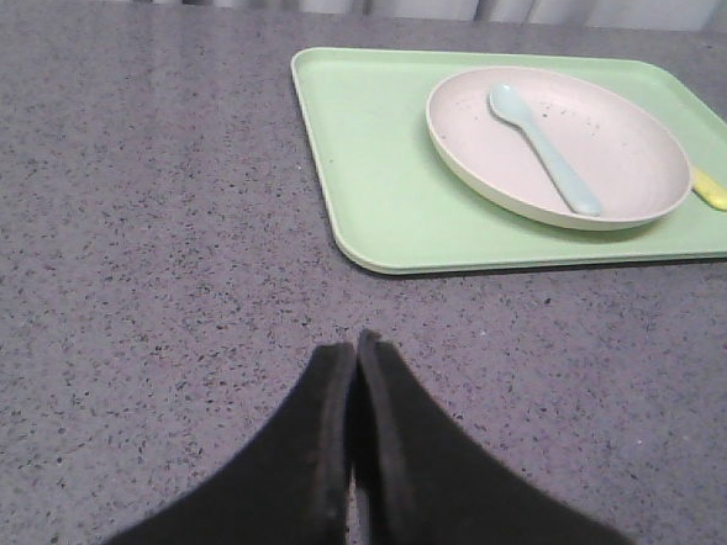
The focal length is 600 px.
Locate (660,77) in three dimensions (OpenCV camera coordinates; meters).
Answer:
(0.292, -0.192, 0.595)

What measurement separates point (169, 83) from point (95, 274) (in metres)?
0.206

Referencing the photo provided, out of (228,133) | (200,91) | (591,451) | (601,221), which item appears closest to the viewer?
(591,451)

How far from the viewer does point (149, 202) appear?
37.6 cm

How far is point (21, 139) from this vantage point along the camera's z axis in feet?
1.301

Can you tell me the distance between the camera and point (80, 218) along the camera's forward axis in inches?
14.05

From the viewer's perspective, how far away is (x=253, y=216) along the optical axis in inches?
15.03

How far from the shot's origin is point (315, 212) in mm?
394

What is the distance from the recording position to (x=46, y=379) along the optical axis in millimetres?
285

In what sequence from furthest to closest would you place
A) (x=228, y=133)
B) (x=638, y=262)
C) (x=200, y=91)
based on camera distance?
(x=200, y=91) → (x=228, y=133) → (x=638, y=262)

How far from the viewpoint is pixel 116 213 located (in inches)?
14.36

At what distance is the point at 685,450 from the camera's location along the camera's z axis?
314 mm

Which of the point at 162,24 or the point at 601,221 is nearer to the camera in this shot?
the point at 601,221

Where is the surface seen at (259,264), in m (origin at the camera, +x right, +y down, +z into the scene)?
(-0.061, -0.005, 0.355)

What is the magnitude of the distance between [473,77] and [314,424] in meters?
0.471

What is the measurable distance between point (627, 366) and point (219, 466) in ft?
0.743

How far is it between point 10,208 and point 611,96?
45.4cm

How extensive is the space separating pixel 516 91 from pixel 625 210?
5.78 inches

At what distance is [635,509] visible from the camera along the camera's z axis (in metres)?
0.288

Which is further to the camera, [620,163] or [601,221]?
[620,163]

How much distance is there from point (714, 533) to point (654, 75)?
1.507 feet

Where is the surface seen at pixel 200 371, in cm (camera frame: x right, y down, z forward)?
(-8.0, 4.9, 30.0)

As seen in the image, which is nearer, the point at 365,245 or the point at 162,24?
the point at 365,245
